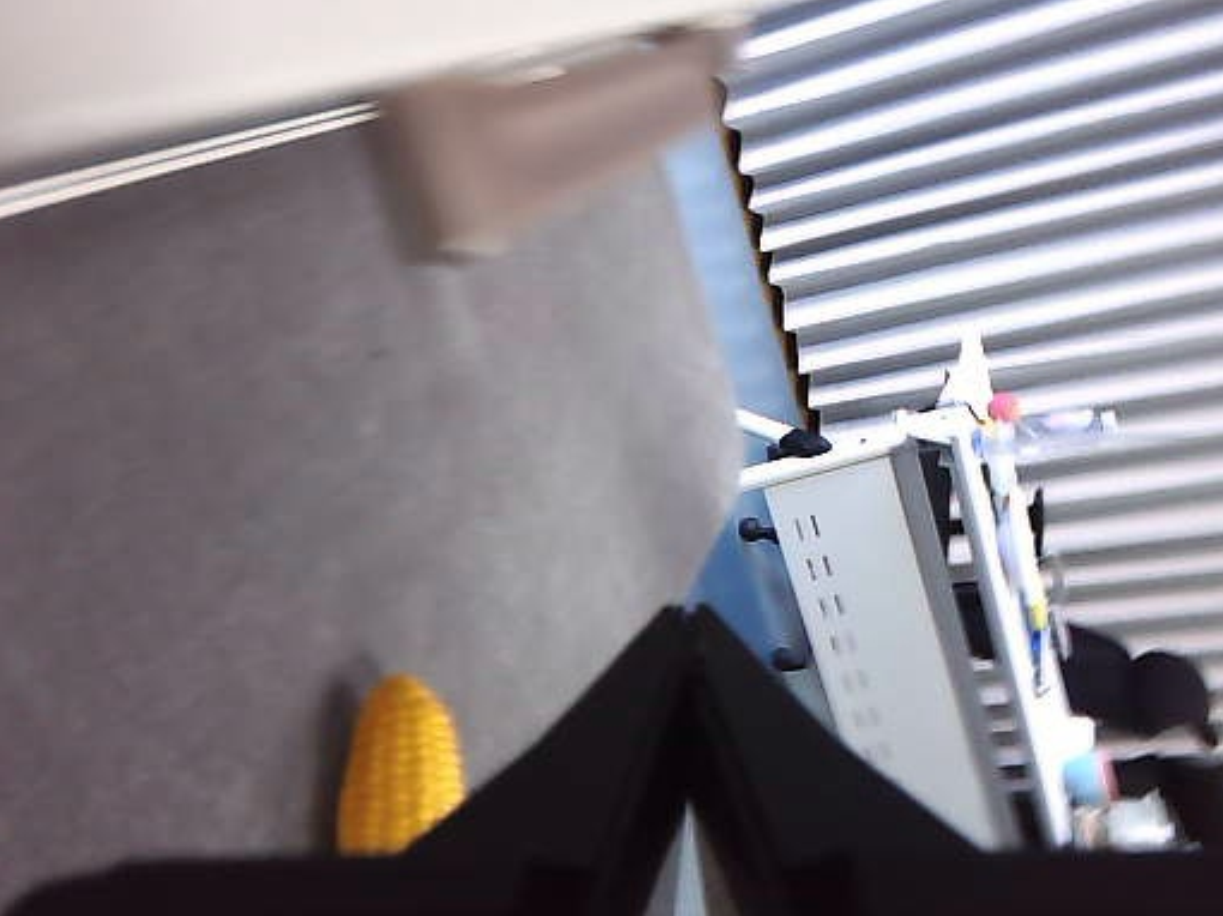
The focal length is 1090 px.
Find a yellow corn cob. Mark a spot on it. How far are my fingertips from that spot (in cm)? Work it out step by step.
Where the fingertips would meet: pixel (694, 682), depth ~ 12.3 cm
Yellow corn cob: pixel (404, 785), depth ~ 36.9 cm
Ahead = object depth - fingertip depth = 36.9 - 12.3 = 24.6 cm
Right of the fingertips ~ -9.6 cm
Down from the fingertips ~ 9.3 cm
Straight-line distance = sqrt(ahead**2 + right**2 + down**2) = sqrt(24.6**2 + (-9.6)**2 + 9.3**2) = 28.0 cm
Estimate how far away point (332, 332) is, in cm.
41.1
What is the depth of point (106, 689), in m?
0.306
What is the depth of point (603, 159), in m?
0.203
